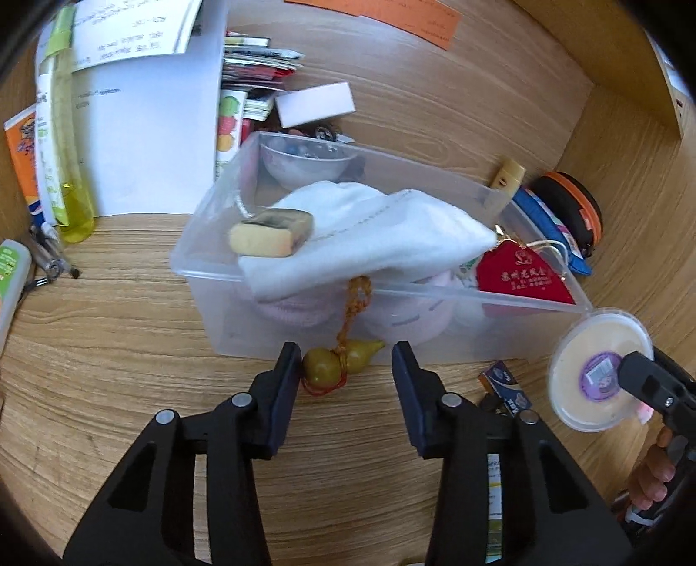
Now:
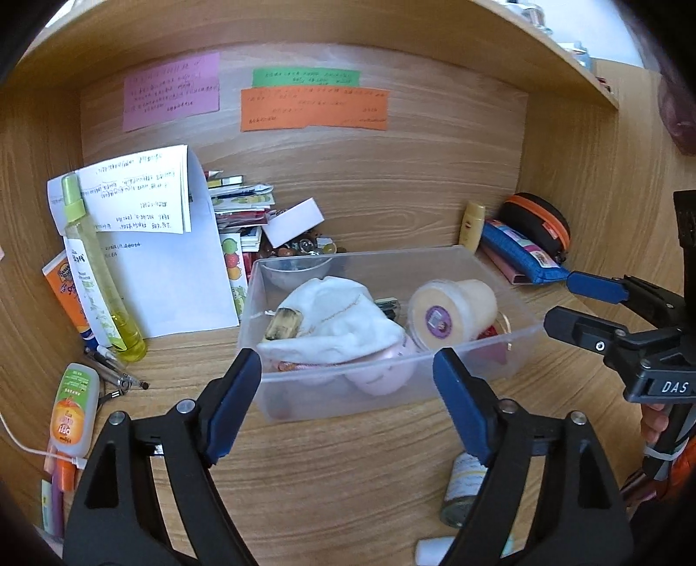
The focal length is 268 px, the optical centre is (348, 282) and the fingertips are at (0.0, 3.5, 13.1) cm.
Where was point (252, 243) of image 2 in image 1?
[258, 109]
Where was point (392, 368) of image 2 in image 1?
[434, 308]
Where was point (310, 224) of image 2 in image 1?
[336, 110]
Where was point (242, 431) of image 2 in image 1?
[175, 357]
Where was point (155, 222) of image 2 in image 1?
[142, 43]
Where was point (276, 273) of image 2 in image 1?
[277, 156]
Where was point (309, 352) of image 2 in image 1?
[315, 262]
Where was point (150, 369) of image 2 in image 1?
[89, 253]
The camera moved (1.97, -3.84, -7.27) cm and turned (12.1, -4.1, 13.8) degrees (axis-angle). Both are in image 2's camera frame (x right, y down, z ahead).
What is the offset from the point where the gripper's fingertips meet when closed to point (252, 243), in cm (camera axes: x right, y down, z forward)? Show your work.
Match in image 1: (258, 109)
Lens distortion: too large to triangulate
Estimated depth: about 27.9 cm
Right of the camera: about -10.6 cm
Down from the camera: about -4.2 cm
Offset = (right, down, depth) - fingertips = (-10.6, -4.2, 27.9) - (0.0, 3.5, 13.1) = (-10.6, -7.7, 14.8) cm
Is that point where the fingertips would close? no
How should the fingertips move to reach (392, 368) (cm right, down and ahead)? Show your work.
Match in image 1: (434, 308)
Lens distortion: small
Corrected for the turn = (434, 308) rotated by (-12.1, 4.1, -13.8) degrees = (470, 343)
Shift in x = 470 - 392 = 78 px
Pixels from centre = 470 - 348 = 122 px
Depth = (focal length * move right - pixels from centre * move ahead) / shift = (268 * 1.97 - 122 * (-7.27)) / 78 = (527.96 - (-886.94)) / 78 = 1414.9 / 78 = 18.1 cm
Right of the camera: about 3.1 cm
Down from the camera: about 6.2 cm
Offset = (right, down, depth) - fingertips = (3.1, 6.2, 18.1) - (0.0, 3.5, 13.1) = (3.1, 2.7, 5.0) cm
Is that point where the fingertips would close? no
